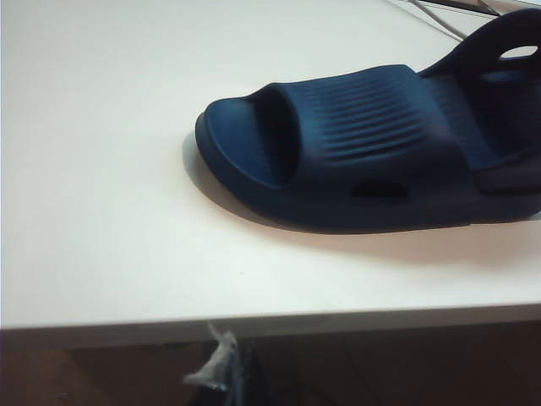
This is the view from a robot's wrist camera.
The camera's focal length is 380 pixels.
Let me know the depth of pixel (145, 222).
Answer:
21.9 cm
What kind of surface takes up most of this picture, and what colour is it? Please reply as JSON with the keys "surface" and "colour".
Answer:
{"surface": "tabletop", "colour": "white"}
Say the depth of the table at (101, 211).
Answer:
21.9 cm
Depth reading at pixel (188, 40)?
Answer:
38.3 cm
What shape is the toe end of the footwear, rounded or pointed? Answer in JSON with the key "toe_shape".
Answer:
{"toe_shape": "rounded"}
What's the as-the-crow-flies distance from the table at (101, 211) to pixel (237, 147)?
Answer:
8.8 cm
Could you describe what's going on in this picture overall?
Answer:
A dark blue slide-style sandal with a ridged strap rests on a white tabletop, with its heel end cut off by the right side of the picture. Part of a pale cable is visible in the top right corner. Below the table's front edge it is dark, with a blurry pale, frayed-looking thing at the bottom.
